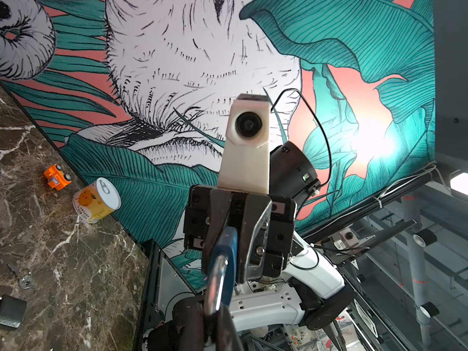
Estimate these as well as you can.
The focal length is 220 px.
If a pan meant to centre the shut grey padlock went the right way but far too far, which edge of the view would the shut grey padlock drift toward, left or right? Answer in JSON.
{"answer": "right"}
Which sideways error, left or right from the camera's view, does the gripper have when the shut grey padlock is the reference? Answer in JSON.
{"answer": "right"}
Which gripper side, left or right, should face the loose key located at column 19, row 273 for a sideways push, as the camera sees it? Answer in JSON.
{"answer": "left"}
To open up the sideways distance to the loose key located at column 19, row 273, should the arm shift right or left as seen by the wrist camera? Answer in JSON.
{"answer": "right"}
